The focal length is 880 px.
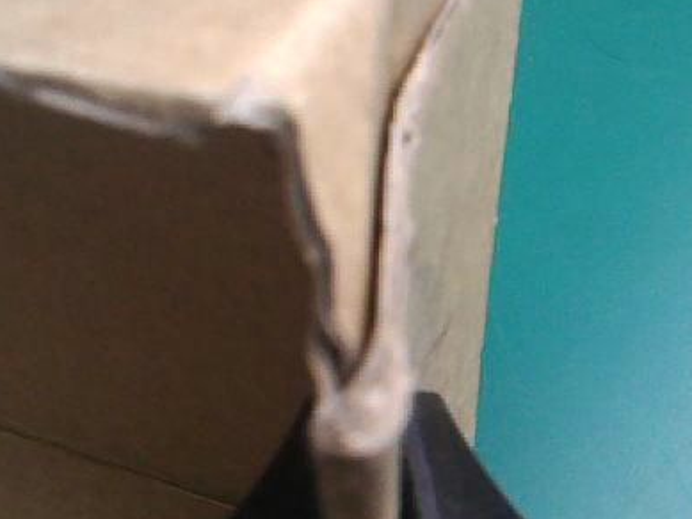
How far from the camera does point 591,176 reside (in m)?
0.318

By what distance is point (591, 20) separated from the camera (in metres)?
0.374

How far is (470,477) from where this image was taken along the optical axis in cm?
9.6

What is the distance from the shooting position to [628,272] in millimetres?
289

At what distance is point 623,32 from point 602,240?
116 mm

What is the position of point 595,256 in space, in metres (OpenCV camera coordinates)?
(0.084, -0.001, 0.295)

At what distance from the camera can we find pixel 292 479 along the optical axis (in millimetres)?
95

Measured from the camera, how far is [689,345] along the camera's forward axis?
270mm

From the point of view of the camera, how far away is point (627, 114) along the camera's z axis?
0.335 metres

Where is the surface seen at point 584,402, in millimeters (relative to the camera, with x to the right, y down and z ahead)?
(71, 42, 262)

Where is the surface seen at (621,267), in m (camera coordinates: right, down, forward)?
(0.092, 0.003, 0.291)

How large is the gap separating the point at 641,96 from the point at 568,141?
0.038 m

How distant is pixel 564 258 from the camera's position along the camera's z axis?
0.296 metres

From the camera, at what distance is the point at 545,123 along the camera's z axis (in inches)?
13.29

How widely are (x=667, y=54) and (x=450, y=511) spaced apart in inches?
12.24

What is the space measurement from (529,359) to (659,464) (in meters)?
0.048

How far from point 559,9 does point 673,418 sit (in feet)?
0.655
